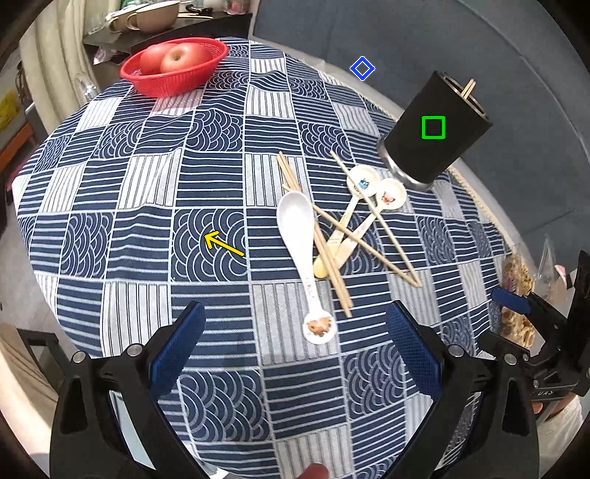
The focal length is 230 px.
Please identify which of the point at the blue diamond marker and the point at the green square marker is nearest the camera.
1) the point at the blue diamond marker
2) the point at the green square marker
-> 2
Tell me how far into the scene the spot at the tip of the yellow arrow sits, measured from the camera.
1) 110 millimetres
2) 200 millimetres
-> 2
